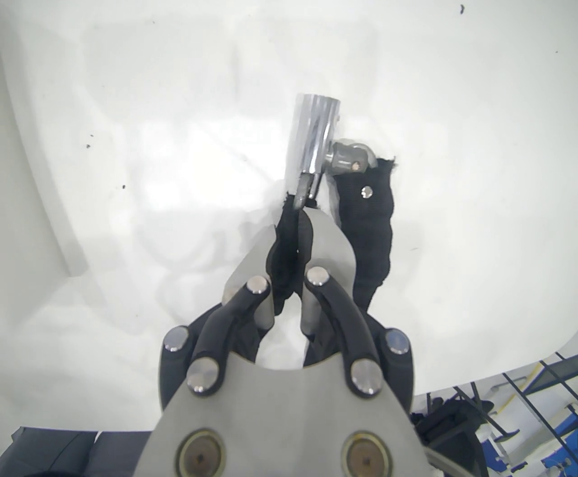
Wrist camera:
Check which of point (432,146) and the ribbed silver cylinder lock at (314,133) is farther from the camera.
Point (432,146)
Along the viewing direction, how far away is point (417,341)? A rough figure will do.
21 cm
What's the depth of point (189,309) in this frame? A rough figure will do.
16 cm
